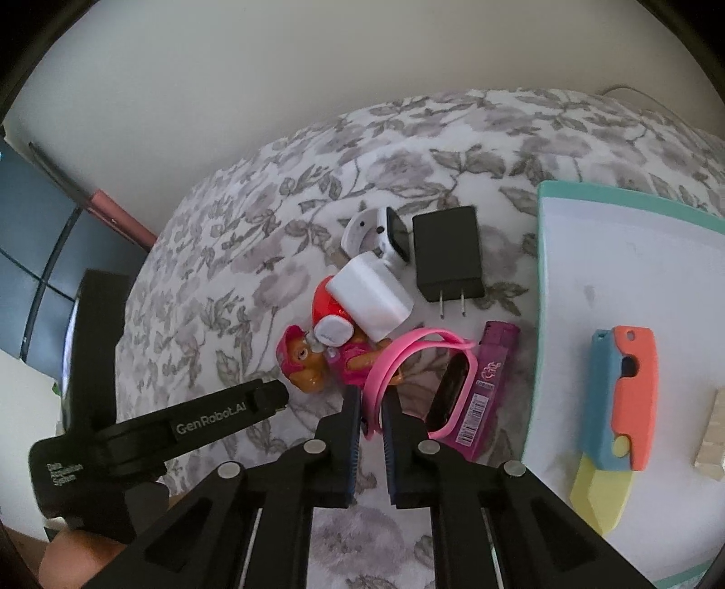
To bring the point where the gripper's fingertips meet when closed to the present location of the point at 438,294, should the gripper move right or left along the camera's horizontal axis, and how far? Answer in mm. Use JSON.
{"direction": "right", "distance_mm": 41}

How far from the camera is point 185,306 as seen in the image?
32.3 cm

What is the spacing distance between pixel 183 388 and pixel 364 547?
25.5 cm

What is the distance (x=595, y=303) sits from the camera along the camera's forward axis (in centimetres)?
12.3

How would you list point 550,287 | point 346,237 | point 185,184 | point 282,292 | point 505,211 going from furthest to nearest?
1. point 185,184
2. point 282,292
3. point 346,237
4. point 505,211
5. point 550,287

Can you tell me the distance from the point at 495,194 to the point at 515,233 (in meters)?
0.043

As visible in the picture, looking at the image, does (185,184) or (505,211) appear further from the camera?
(185,184)

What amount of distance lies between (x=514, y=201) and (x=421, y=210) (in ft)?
0.248

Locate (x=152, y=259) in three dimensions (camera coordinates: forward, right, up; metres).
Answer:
(0.553, -0.557, 0.155)

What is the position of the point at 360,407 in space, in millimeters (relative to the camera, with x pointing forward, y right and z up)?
(106, -3, -35)

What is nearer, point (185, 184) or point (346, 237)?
point (346, 237)

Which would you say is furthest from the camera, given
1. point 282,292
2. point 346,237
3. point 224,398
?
point 282,292

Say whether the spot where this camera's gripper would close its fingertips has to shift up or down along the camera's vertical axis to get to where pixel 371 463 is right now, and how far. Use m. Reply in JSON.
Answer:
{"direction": "down", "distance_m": 0.049}

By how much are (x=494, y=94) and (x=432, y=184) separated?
20.0cm

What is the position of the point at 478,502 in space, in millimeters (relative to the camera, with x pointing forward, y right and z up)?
(54, 27, -45)

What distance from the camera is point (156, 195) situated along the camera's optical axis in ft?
2.591

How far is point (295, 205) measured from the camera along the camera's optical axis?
0.297 meters

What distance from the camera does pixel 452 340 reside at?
0.430 ft

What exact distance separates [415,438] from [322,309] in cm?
9.0

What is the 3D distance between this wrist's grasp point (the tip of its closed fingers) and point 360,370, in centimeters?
1.9

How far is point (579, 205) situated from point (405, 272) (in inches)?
5.36

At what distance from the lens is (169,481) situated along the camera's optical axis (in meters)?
0.219

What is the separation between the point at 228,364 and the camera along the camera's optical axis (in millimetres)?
238

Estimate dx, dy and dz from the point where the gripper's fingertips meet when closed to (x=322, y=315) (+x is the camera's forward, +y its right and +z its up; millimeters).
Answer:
(21, -25, 39)

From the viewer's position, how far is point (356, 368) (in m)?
0.145

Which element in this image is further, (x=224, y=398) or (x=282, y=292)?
(x=282, y=292)

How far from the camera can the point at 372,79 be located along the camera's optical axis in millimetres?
317
